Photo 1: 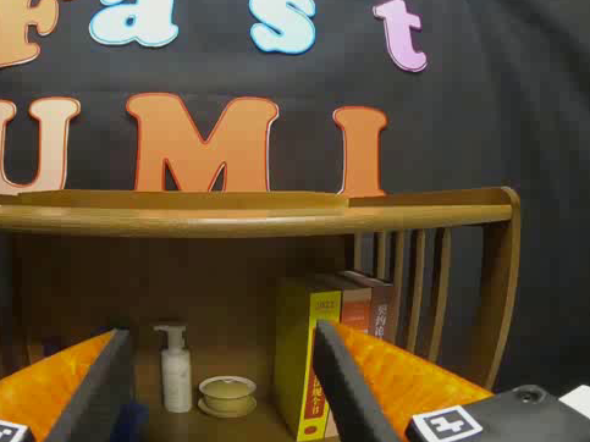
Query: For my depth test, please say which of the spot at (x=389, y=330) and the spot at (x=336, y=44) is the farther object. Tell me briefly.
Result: The spot at (x=336, y=44), I'd say.
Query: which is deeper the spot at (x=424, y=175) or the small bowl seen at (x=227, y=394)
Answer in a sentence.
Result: The spot at (x=424, y=175) is the more distant one.
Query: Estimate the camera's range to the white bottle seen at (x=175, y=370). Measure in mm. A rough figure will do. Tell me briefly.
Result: 567mm or so.
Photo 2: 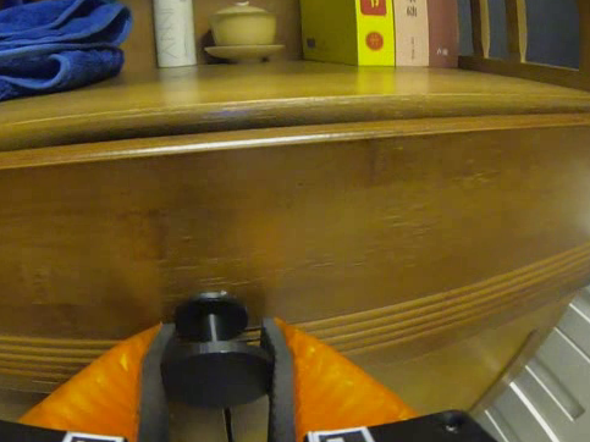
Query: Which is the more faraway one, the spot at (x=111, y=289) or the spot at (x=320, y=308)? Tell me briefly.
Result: Looks like the spot at (x=320, y=308).
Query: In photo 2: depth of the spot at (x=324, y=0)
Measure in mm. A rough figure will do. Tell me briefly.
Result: About 395mm from the camera.
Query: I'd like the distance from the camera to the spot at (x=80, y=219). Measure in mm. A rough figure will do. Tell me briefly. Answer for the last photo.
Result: Approximately 123mm.
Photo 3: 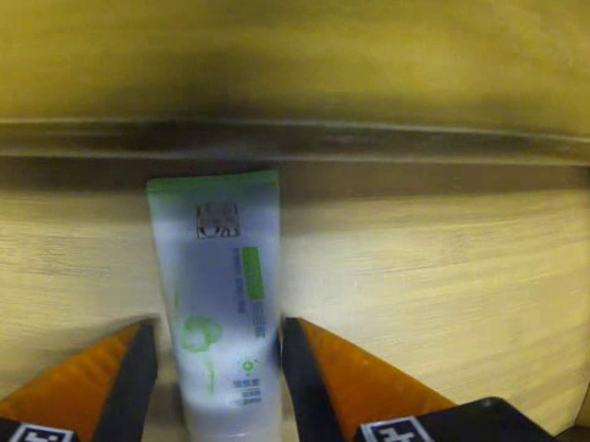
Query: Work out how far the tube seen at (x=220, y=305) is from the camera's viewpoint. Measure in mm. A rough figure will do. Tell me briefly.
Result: 139mm from the camera.
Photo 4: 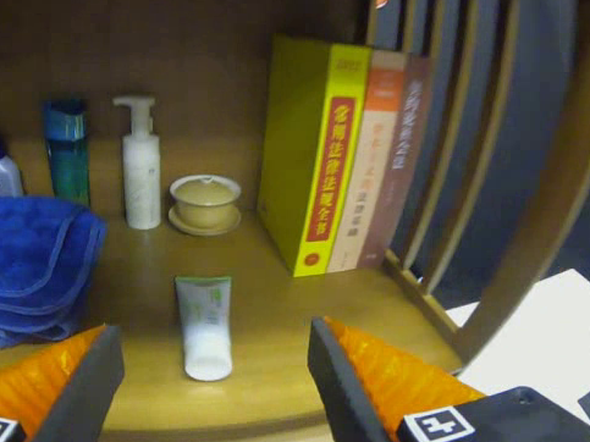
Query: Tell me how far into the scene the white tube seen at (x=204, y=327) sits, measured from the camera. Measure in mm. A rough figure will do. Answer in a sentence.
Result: The white tube seen at (x=204, y=327) sits about 318mm away.
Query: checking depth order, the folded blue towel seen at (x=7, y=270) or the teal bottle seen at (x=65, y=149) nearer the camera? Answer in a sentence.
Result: The nearer one is the folded blue towel.
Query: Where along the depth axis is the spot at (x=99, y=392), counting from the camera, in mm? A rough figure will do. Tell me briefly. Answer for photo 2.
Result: 95mm or so.
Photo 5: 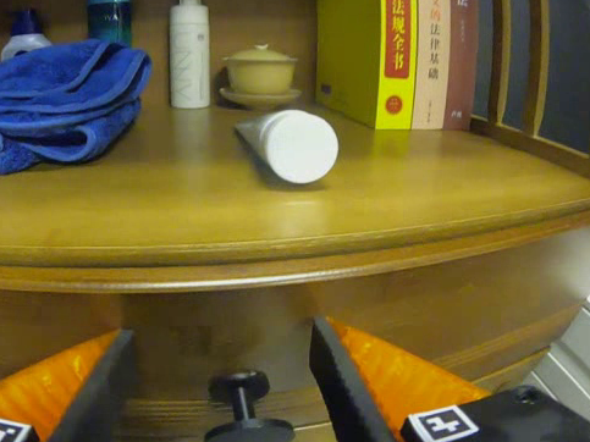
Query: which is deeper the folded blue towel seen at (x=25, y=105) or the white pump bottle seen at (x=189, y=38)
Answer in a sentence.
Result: The white pump bottle is the farther one.
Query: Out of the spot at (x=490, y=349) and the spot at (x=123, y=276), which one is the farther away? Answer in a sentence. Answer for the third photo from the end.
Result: That would be the spot at (x=490, y=349).
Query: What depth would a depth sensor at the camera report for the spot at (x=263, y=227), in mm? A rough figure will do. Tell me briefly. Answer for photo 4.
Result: Looks like 520mm.
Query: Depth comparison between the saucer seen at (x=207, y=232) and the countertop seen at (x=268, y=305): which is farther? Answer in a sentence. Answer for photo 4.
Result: The saucer is further away.
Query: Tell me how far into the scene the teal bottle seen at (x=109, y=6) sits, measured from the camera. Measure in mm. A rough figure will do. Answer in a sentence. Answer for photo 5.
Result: It's roughly 327mm from the lens.
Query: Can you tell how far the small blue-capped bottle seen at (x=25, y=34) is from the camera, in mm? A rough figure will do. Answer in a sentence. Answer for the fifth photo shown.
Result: It's 313mm away.
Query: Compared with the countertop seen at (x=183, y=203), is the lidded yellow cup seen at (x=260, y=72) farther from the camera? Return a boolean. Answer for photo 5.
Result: true
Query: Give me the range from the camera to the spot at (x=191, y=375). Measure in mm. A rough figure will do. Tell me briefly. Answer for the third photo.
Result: 141mm, roughly.
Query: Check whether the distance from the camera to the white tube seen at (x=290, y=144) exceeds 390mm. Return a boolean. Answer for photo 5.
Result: false
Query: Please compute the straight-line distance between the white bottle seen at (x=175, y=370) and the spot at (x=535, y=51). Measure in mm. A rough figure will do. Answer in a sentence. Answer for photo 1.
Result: The distance is about 1525mm.
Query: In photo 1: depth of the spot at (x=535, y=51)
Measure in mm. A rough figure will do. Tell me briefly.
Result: Looks like 1128mm.
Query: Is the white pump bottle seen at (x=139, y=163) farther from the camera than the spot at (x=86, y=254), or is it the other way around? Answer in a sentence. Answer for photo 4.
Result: The white pump bottle seen at (x=139, y=163) is further away.
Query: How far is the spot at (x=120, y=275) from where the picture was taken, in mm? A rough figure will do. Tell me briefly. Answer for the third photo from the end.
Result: 138mm, roughly.
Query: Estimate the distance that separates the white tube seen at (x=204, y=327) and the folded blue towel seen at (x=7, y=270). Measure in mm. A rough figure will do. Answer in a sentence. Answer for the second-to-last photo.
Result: The distance is about 179mm.
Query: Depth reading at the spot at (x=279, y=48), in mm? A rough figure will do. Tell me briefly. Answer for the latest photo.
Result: Close to 445mm.
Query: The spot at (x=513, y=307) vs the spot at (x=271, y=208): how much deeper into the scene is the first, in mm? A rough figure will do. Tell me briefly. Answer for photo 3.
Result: Around 41mm deeper.
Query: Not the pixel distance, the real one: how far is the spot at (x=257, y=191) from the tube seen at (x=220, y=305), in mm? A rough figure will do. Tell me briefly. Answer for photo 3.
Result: approx 49mm
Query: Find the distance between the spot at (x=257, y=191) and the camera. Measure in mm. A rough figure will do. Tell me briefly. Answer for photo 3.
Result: 137mm.
